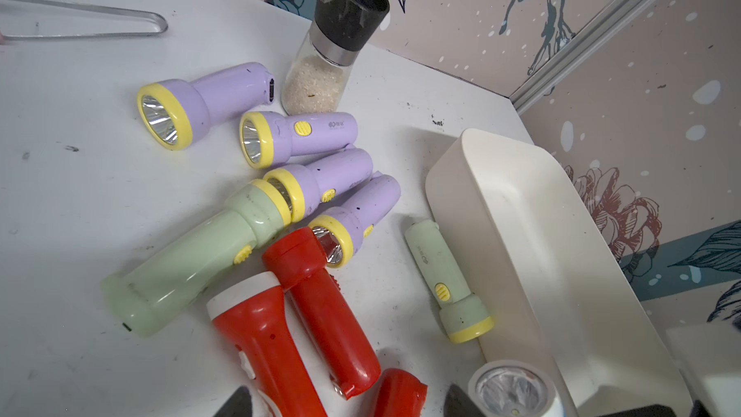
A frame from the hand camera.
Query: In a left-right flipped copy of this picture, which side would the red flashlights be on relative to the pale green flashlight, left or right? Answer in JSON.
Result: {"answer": "right"}
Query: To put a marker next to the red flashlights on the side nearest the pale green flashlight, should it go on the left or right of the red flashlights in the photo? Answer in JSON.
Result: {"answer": "right"}
